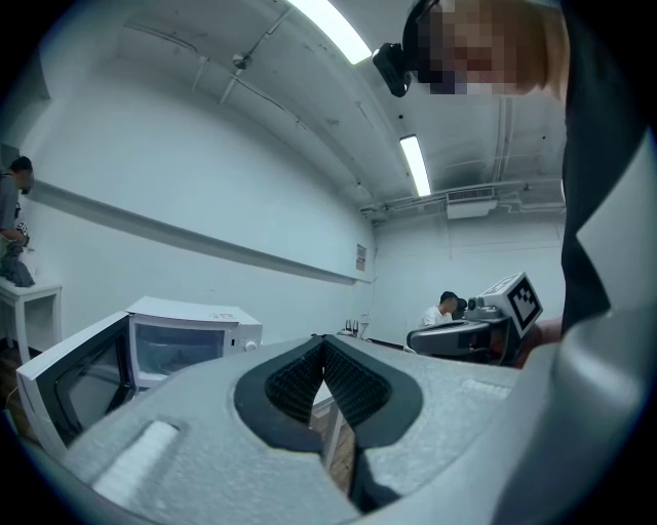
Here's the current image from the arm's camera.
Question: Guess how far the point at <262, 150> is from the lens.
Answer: ~1.64 m

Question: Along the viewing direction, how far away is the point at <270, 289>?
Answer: ~1.86 m

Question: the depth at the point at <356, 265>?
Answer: ~3.23 m

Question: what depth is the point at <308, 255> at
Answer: ~2.20 m

